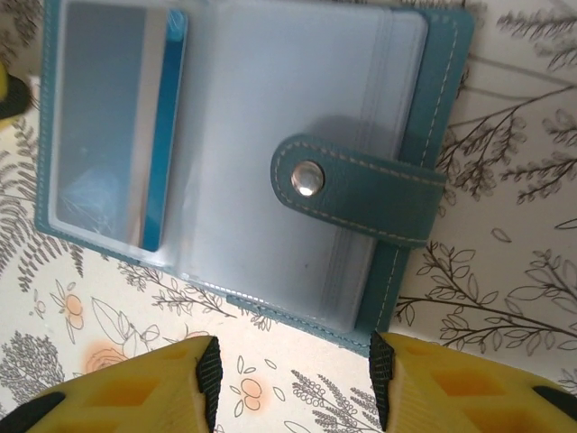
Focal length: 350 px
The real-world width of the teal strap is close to 2 cm.
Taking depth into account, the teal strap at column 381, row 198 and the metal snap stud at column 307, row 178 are 2 cm apart.
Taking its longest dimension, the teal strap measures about 5 cm.
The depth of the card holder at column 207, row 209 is 12 cm.
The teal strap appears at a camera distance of 10 cm.
